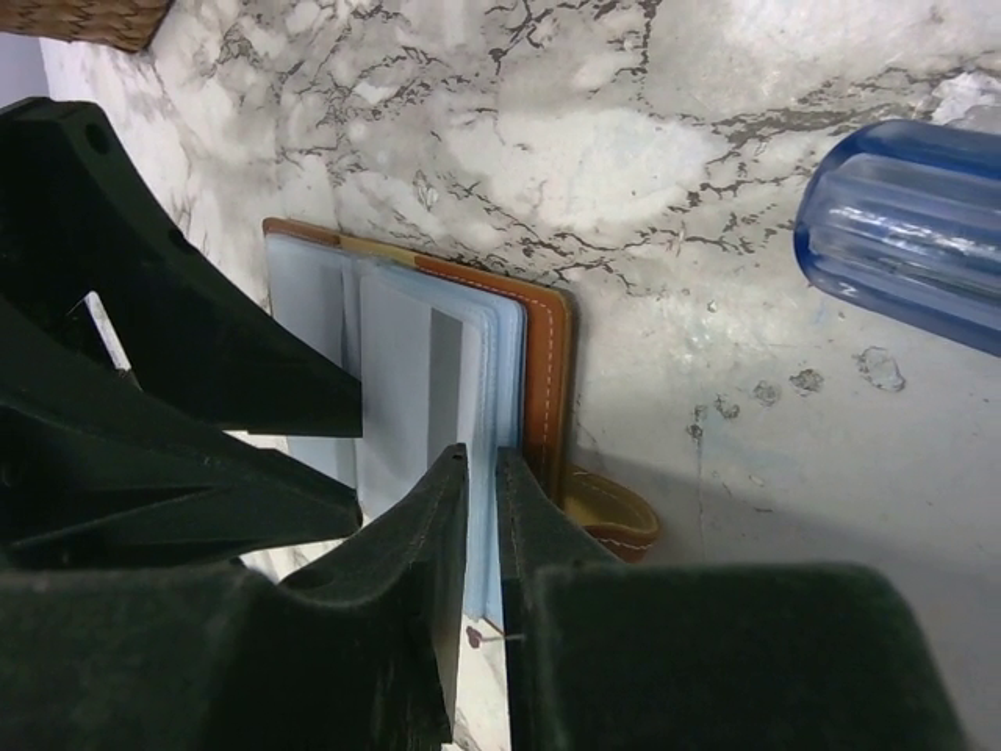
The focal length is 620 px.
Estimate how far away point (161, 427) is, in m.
0.141
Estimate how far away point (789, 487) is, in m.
0.109
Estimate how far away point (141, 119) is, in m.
0.362
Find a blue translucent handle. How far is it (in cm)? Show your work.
Pixel: (907, 235)
Edge pixels: (896, 119), (896, 319)
Apparent span = 319 − 119 = 200 px
Actual span ≈ 2.5 cm
Distance = focal length × actual span ÷ apparent span = 620 × 2.5 ÷ 200 = 7.8 cm
